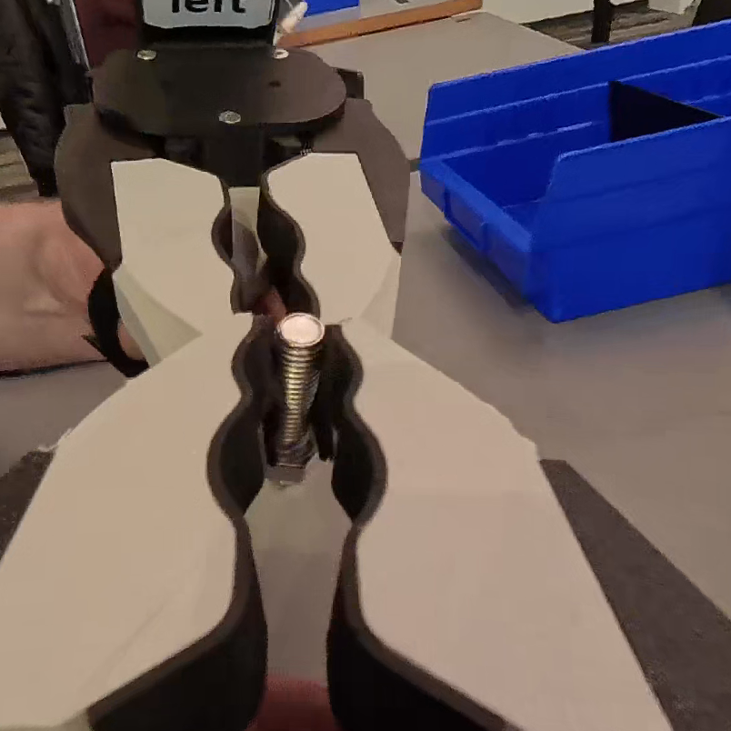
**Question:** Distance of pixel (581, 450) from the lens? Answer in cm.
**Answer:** 34.1

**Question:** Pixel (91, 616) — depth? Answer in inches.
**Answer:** 2.7

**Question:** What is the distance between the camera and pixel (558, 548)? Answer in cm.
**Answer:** 8.3

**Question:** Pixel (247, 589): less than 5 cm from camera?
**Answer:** No

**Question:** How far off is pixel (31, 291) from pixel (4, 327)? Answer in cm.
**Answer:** 2.8

